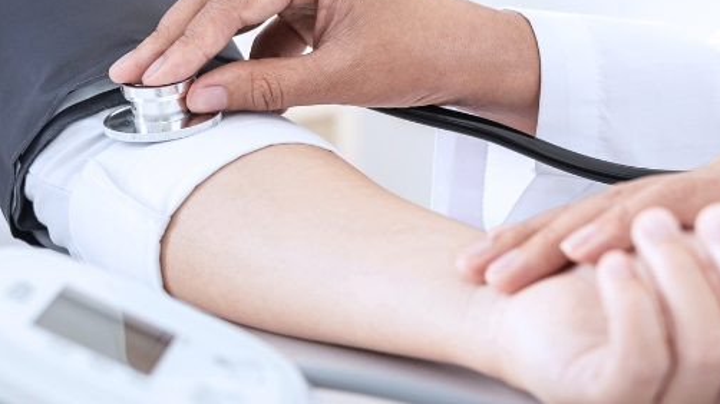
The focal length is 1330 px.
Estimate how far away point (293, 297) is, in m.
0.451
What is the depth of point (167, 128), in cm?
51.5
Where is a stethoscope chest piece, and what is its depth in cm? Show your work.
Position in the image: (157, 115)
Edge pixels: (103, 118), (220, 112)
Apparent size = sqrt((220 - 103)^2 + (118 - 112)^2) = 117 px
Physical size ≈ 4.5 cm
Distance from the camera = focal length * physical size / apparent size = 1330 * 4.5 / 117 = 51.2 cm
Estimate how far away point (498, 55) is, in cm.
63.1
